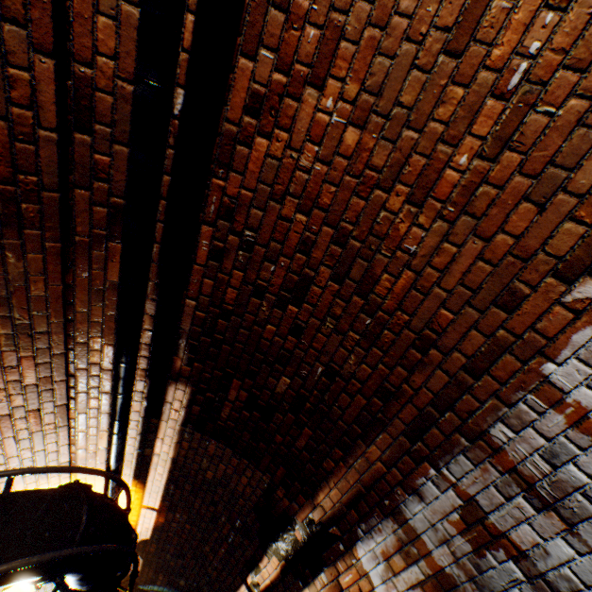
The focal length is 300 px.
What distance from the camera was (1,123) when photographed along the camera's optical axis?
4.58ft

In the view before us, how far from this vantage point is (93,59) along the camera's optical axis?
57.9 inches

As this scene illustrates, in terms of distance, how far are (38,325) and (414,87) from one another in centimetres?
270

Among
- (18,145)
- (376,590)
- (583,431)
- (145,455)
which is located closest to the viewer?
(583,431)

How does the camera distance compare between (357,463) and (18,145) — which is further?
(357,463)

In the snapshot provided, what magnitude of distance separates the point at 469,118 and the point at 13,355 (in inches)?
123

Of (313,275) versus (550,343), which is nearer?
(550,343)

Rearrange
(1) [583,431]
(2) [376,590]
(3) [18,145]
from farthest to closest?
1. (2) [376,590]
2. (3) [18,145]
3. (1) [583,431]

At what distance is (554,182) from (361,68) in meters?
1.03

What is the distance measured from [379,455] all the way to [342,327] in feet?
3.11

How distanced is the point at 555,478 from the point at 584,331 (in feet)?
2.28

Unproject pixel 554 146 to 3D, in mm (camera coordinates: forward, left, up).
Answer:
(1280, -1089, 628)

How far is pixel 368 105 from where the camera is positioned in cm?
155

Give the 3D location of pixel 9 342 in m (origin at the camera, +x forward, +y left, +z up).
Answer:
(2.04, 1.94, -0.31)

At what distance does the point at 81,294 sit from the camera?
7.10 ft

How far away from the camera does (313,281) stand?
204 cm

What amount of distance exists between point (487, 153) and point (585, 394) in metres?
1.15

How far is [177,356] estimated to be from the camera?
263cm

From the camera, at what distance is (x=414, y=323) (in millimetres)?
1798

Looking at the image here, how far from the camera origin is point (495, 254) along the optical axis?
149cm

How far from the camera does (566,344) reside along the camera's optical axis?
1.34 meters

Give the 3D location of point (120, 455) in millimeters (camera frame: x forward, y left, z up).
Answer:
(2664, 1555, -1412)

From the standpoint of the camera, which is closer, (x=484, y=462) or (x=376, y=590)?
(x=484, y=462)
